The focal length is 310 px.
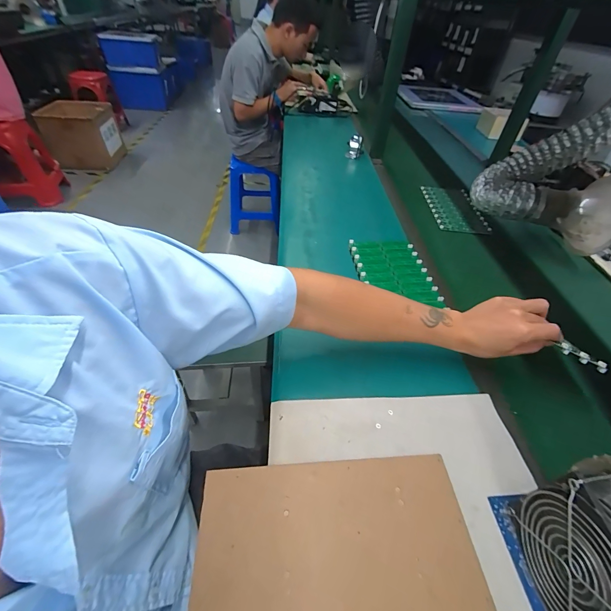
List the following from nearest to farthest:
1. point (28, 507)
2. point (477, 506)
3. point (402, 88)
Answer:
1. point (28, 507)
2. point (477, 506)
3. point (402, 88)

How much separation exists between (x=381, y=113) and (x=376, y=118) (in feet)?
0.164

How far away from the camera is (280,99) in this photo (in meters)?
1.531

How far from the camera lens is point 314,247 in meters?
0.718

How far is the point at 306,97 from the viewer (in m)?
1.365

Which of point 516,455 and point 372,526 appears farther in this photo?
point 516,455

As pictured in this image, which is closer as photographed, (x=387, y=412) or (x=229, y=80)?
(x=387, y=412)

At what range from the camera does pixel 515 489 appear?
0.353m

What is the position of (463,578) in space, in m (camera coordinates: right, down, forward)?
(0.156, 0.267, 0.293)

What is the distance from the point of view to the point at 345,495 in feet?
1.131

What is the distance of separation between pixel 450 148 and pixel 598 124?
0.698m

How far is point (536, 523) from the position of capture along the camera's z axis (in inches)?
11.44

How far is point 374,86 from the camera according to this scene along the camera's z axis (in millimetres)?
1471

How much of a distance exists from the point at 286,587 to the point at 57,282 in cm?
32.6

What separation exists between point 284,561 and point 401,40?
158.8 cm

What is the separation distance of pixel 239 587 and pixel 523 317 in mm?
435

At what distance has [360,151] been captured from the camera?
106.4 cm

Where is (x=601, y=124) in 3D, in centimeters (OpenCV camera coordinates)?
(61.8, -37.6, 62.4)

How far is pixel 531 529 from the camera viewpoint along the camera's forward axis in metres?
0.297

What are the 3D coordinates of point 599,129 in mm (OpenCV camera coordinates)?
(619, -369, 627)

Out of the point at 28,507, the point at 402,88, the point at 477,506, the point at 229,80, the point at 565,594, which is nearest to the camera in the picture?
the point at 28,507

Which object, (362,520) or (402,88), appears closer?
(362,520)

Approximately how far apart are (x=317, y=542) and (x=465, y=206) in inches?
34.95
